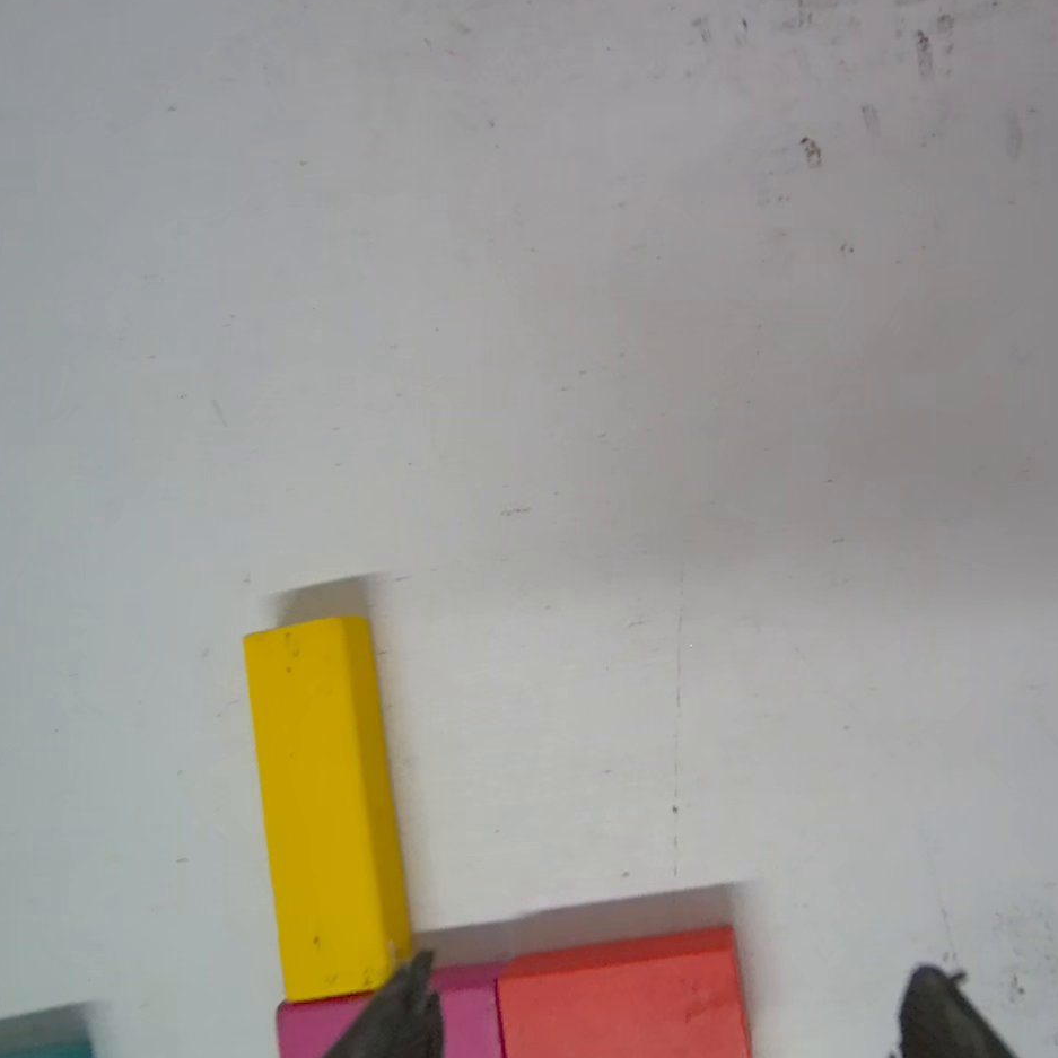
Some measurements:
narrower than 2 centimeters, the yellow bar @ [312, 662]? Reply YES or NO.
NO
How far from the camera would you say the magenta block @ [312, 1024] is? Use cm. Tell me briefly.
About 19.6 centimeters.
